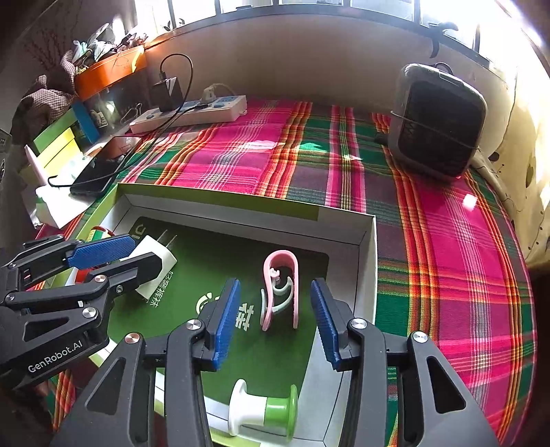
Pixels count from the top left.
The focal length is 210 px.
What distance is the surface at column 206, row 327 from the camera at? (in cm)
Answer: ~7.6 centimetres
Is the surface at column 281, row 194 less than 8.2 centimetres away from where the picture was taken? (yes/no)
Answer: no
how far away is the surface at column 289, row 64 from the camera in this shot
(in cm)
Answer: ~32.8 centimetres
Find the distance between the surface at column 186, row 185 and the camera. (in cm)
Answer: ~21.2 centimetres
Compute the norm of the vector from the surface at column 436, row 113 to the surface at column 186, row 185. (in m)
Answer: ~0.286 metres
